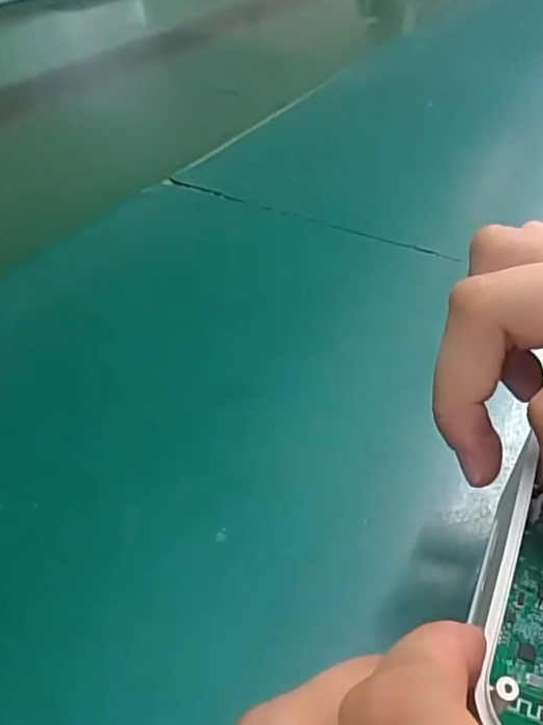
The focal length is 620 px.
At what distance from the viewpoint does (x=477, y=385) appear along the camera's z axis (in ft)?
0.457

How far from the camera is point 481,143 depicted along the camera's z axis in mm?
994

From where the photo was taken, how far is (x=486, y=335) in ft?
0.450

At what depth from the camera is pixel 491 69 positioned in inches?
34.72

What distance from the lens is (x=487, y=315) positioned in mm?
137

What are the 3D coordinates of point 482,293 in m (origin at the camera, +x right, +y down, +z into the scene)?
(0.049, -0.015, 0.137)

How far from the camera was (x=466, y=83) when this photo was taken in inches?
35.10

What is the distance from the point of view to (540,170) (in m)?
1.103

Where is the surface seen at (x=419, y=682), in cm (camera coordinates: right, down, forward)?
(2.1, 4.5, 8.0)

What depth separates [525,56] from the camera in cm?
88.3

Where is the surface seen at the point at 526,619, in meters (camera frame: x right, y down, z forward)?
(0.063, 0.064, 0.138)

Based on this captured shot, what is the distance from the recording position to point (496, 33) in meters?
0.834
